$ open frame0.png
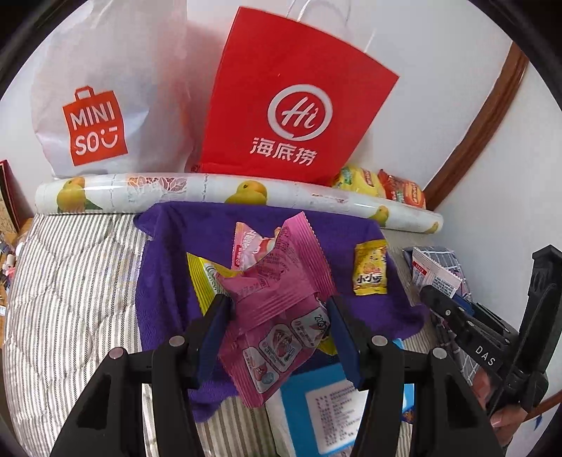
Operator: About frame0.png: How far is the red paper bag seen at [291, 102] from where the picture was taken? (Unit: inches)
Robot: ~8.7 inches
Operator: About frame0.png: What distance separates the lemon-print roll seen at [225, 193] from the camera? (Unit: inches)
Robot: ~10.1 inches
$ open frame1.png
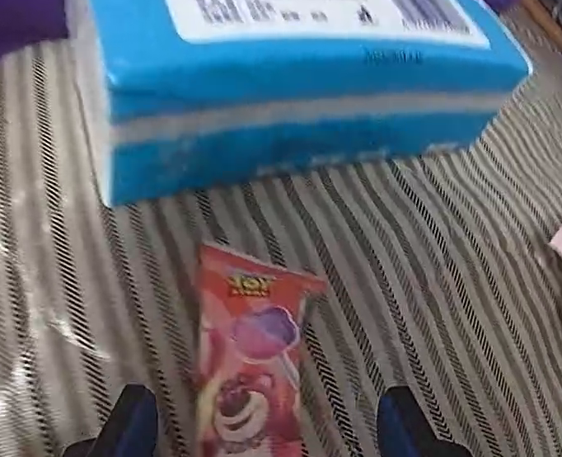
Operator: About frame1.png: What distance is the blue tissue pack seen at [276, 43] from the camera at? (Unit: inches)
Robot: ~4.9 inches
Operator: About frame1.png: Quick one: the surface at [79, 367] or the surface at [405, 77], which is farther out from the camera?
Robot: the surface at [405, 77]
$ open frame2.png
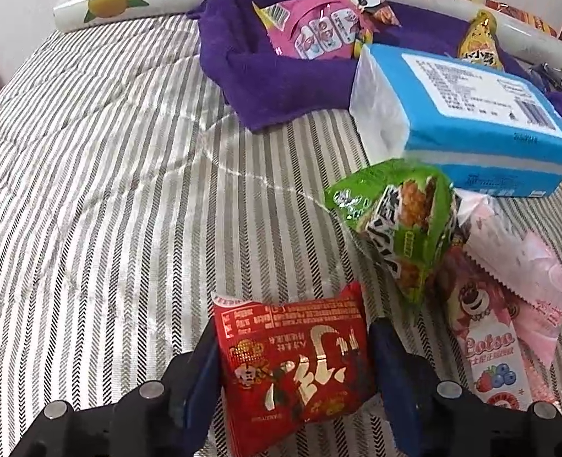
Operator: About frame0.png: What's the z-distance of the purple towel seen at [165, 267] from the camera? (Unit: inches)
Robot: ~7.4 inches
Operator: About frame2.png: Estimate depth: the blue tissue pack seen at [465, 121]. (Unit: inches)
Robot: ~5.9 inches
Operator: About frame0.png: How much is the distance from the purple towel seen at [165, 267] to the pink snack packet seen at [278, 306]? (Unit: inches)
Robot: ~5.3 inches
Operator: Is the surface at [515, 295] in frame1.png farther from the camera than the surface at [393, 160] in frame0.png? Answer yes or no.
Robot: no
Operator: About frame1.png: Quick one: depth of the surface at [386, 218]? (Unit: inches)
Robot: ~7.2 inches
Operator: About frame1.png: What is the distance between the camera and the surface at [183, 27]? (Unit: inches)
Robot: ~4.6 inches
